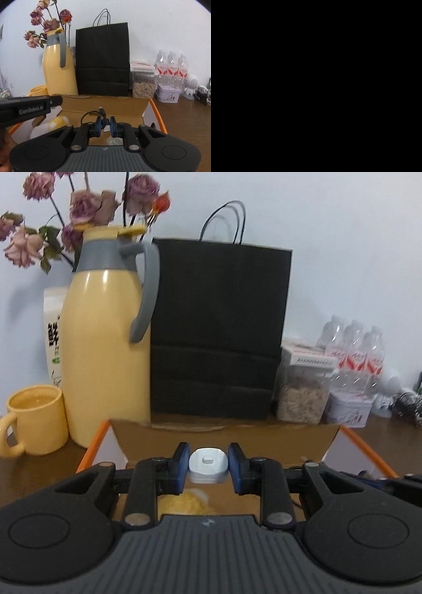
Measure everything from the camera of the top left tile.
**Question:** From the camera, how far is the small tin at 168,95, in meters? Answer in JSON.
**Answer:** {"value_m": 0.361}

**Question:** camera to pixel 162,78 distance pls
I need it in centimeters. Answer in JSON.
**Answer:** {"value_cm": 41.6}

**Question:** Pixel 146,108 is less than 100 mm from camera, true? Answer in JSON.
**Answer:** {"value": false}

